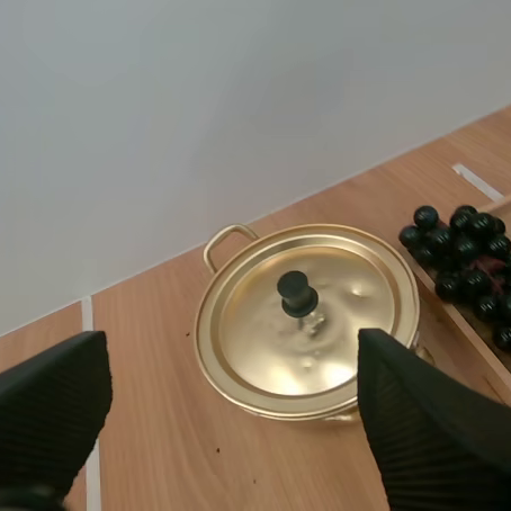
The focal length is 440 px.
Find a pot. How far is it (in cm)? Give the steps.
Location: (305, 338)
Endpoints: (235, 402), (376, 237)
Size in the image = √((376 − 235)² + (402 − 237)²) = 217 px
Physical size ≈ 15.5 cm
Depth = focal length × physical size / size in the image = 440 × 15.5 / 217 = 31.4 cm
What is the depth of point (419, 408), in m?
0.073
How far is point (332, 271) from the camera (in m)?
0.326
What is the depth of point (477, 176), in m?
0.444
